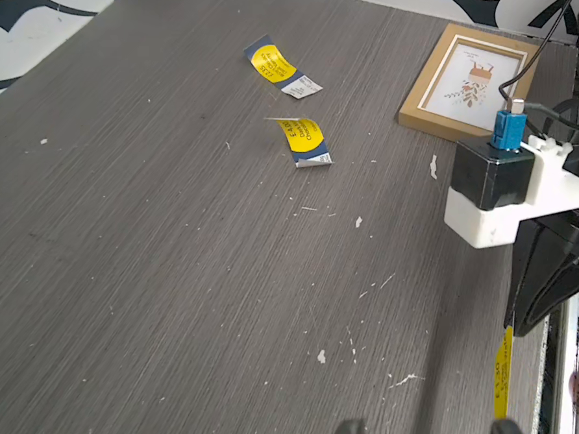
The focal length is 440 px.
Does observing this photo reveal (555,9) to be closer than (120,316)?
No

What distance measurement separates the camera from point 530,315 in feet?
0.859

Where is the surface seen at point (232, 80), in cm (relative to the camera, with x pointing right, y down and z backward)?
(-6.8, -17.4, -63.2)

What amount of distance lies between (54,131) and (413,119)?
1.422ft

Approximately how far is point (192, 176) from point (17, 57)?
0.337m

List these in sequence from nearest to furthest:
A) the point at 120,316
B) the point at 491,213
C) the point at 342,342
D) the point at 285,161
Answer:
the point at 491,213
the point at 342,342
the point at 120,316
the point at 285,161

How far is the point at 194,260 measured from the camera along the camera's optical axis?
486 mm

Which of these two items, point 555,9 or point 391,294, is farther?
point 555,9

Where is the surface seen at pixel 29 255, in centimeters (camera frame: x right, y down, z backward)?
(-24.2, 3.4, -52.8)

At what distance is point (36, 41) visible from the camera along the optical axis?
28.72 inches

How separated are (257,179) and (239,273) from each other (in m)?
0.112

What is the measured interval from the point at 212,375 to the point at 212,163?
233 millimetres

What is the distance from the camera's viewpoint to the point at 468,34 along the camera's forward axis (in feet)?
1.911

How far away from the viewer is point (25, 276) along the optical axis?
51.4 centimetres

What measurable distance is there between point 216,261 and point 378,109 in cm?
26.2

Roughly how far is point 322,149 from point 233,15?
1.016 ft

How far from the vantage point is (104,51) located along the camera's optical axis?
70.7cm

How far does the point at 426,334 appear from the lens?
389mm

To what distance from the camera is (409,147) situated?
51.3 cm

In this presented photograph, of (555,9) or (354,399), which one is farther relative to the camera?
(555,9)

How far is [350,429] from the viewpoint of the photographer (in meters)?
0.090

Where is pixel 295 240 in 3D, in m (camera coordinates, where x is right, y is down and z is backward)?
(0.011, 0.022, -0.474)

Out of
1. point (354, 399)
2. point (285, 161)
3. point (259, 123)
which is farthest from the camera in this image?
point (259, 123)
